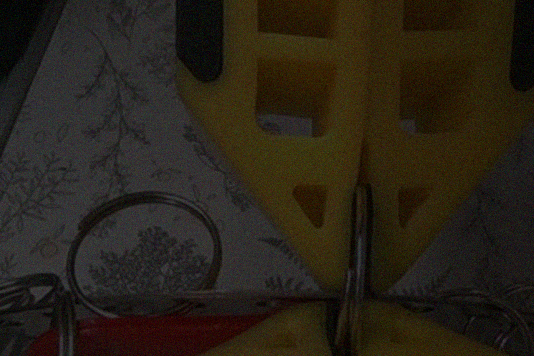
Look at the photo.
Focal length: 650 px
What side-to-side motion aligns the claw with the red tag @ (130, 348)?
0.036 m left.
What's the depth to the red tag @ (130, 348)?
0.112 m.
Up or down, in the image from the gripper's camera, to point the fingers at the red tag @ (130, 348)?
Down.
